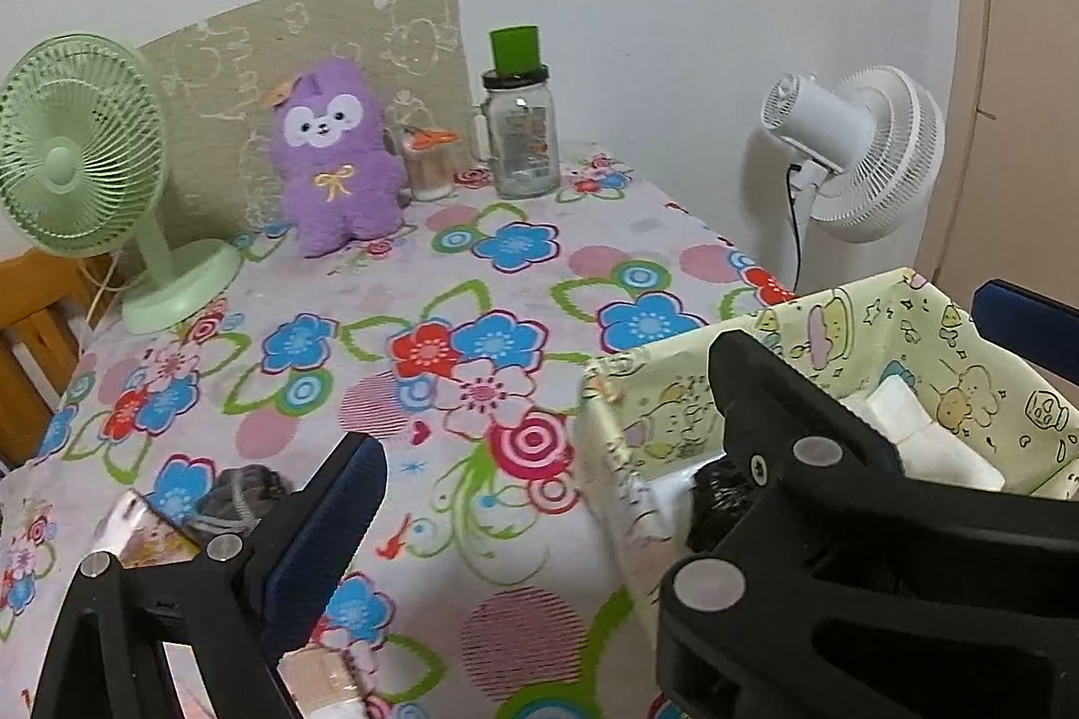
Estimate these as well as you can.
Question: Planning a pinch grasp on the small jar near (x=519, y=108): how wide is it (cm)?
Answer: 7.3 centimeters

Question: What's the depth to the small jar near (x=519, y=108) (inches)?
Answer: 20.5 inches

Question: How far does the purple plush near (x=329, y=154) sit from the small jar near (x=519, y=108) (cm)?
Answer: 20.5 centimeters

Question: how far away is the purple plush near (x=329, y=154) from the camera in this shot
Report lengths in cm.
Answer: 48.4 centimeters

